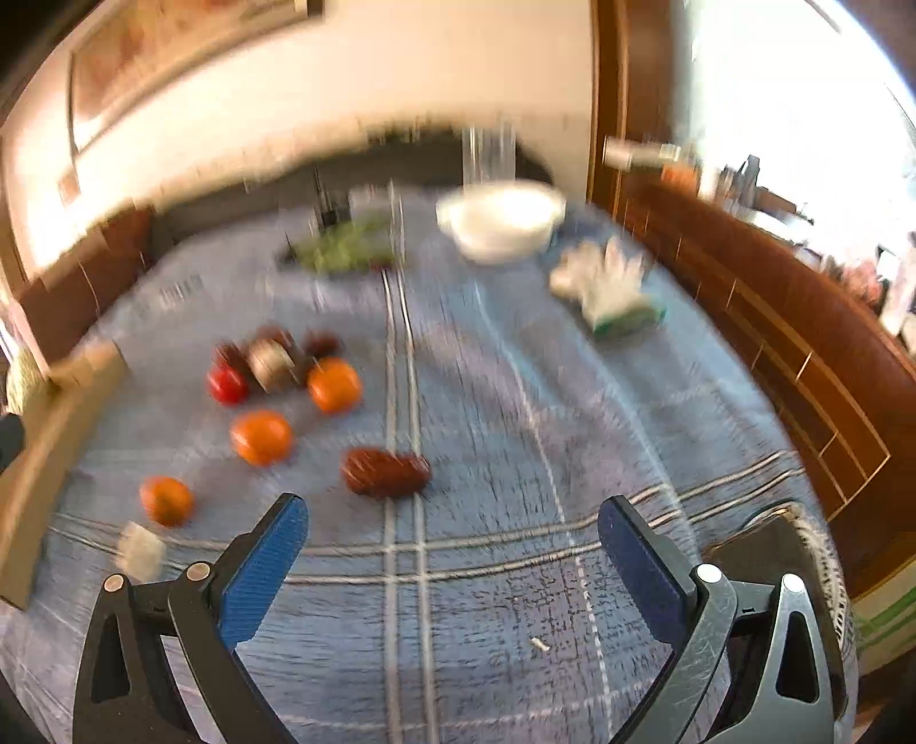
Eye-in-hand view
the dark red-brown fruit located at (385, 473) how wide
Measure in centimetres. Tell me briefly.
Around 2.4 cm, I'd say.
Need the dark red-brown fruit located at (385, 473)'s length. Measure in centimetres. Answer in a sentence.
I'd say 4.6 cm.
Please give distance of the dark red-brown fruit located at (385, 473) from the white bowl located at (501, 221). Measure in centimetres. Tell me briefly.
Close to 37.1 cm.
Which is the more distant of the dark red-brown fruit located at (385, 473) and the red tomato located at (228, 385)? Answer in a sentence.
The red tomato is farther.
